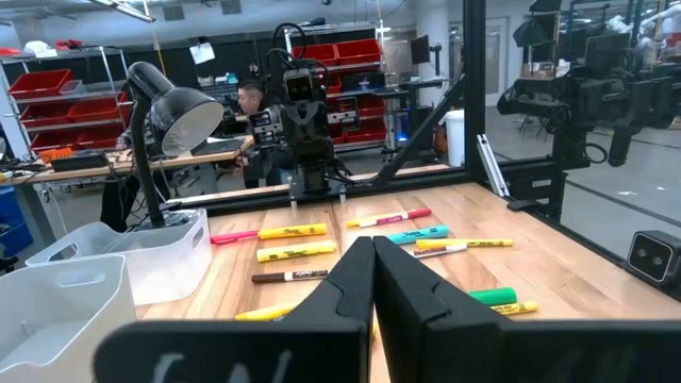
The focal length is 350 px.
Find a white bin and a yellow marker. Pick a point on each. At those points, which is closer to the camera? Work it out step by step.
White bin: pixel (67, 304), depth: about 42.2 cm
Yellow marker: pixel (309, 249), depth: about 52.9 cm
Compare the depths: 42.2 < 52.9
Answer: white bin
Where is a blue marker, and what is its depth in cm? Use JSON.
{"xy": [438, 232], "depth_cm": 53.7}
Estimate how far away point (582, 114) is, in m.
0.756
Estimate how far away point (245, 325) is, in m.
0.035
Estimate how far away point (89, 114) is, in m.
3.970
